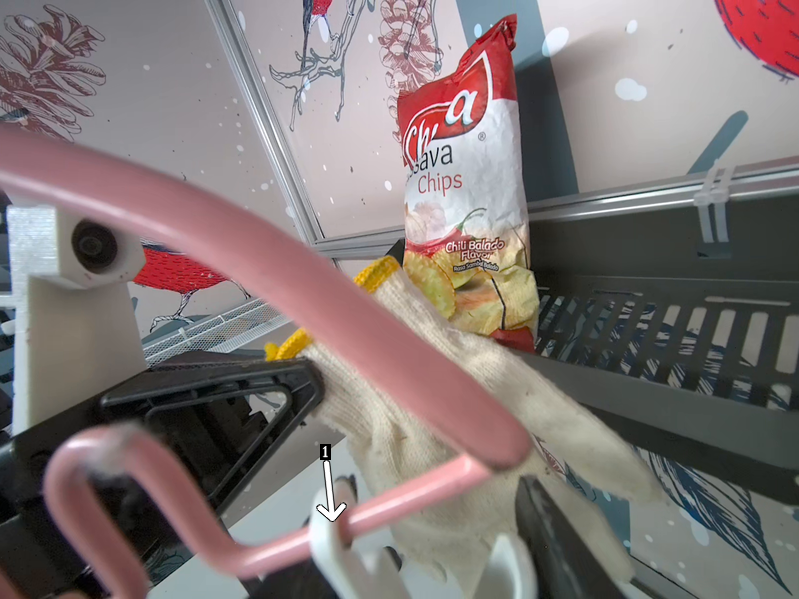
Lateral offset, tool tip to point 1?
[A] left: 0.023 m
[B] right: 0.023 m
A
